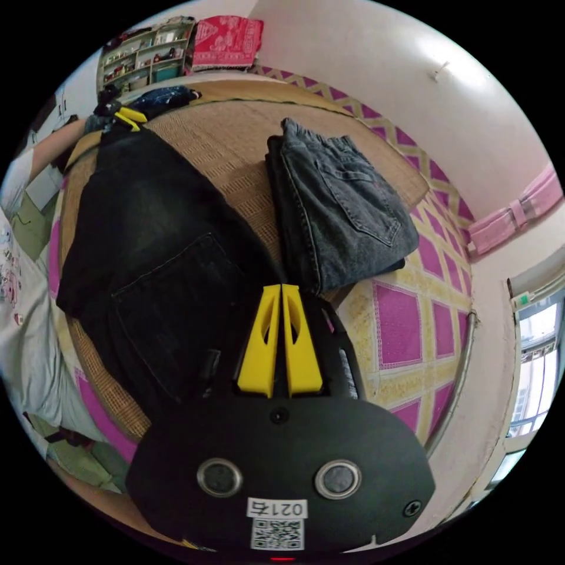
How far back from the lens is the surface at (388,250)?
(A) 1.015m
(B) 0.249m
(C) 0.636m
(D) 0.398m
(B) 0.249m
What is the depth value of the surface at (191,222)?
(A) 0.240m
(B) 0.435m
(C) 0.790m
(A) 0.240m
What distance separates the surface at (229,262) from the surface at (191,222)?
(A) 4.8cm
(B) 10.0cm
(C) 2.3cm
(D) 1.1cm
(B) 10.0cm
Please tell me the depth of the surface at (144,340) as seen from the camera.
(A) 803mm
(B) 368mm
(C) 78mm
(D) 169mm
(D) 169mm
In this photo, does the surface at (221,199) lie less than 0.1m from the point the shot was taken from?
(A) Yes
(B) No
(B) No
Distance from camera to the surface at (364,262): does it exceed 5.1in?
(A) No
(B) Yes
(B) Yes
